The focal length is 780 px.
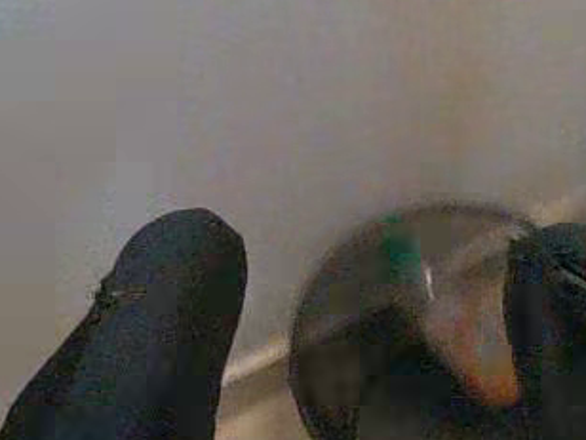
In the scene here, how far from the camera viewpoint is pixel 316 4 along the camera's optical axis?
0.454 m

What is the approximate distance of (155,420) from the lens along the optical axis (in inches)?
2.59

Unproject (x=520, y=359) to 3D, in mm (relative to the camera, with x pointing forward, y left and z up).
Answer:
(97, -28, -17)

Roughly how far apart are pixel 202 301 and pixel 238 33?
15.00 inches

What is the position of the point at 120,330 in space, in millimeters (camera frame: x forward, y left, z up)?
(74, 16, -10)

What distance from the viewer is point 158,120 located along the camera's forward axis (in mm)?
473

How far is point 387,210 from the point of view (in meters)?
0.666

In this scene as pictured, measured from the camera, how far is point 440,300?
734 millimetres

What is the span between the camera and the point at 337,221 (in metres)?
0.645

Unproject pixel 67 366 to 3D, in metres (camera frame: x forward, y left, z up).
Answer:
(0.071, 0.020, -0.013)

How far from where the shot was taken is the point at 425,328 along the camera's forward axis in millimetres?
752

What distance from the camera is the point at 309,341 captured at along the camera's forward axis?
751 millimetres

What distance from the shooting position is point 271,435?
84.8 centimetres
